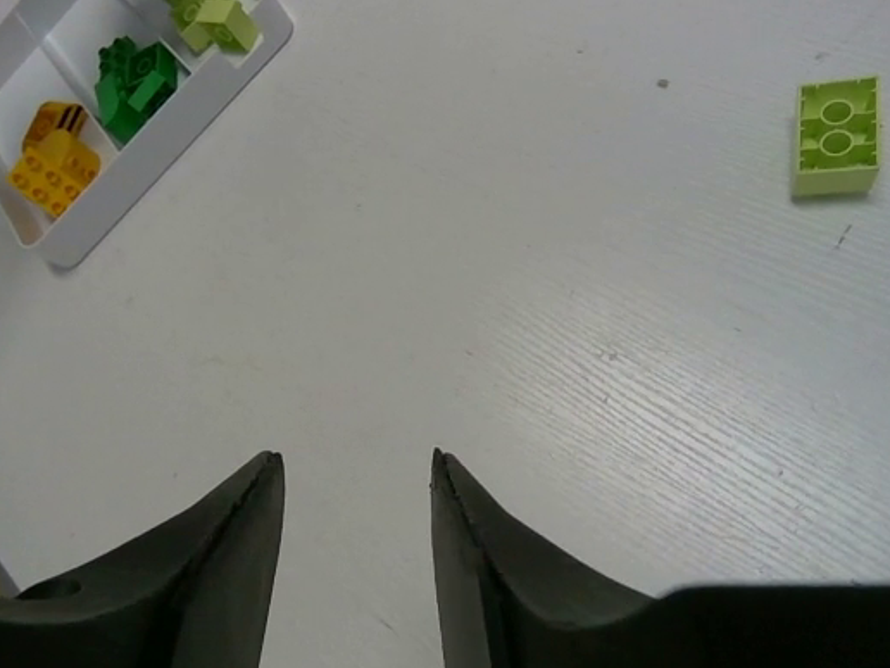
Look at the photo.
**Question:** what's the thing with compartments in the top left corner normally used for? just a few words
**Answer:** sorting and holding small items

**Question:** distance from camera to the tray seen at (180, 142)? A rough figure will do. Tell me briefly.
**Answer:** Close to 51 cm.

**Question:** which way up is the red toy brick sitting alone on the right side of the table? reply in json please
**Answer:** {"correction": "the brick alone on the right is light green, not red", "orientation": "upside down, with its hollow underside facing up"}

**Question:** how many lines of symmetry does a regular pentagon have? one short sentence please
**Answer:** a regular pentagon has five lines of symmetry.

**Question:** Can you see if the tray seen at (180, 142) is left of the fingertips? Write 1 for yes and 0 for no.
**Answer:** 1

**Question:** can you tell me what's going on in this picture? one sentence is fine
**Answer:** a dark two-fingered gripper is over a pale, scuffed tabletop, with a light green toy brick on the right and a white divided tray of yellow, green and lime bricks in the top left.

